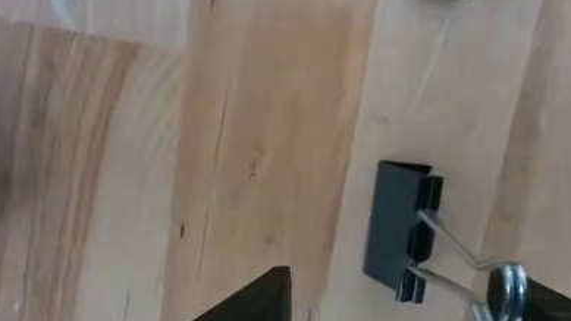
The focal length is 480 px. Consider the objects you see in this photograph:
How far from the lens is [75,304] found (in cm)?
12.6

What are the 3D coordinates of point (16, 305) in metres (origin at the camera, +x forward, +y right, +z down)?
(0.125, -0.067, 0.037)

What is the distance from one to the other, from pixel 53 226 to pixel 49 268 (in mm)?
11

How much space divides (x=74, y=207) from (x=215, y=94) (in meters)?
0.04

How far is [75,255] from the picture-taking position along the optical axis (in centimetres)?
12.4

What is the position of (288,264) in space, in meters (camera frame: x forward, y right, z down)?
(0.128, 0.001, 0.028)

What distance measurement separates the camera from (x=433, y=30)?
12.0 cm

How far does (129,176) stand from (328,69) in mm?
55

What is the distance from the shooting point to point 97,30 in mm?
116

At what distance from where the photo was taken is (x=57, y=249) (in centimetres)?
12.3

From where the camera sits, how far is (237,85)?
0.392 ft

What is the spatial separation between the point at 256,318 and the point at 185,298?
0.06 meters

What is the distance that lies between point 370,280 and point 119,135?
75mm

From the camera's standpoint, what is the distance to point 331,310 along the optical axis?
0.13 m

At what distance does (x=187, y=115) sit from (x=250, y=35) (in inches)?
0.95

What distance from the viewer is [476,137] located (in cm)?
12.5

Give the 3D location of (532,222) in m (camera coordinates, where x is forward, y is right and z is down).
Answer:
(0.130, 0.072, 0.018)

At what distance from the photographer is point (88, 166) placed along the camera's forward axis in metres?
0.12
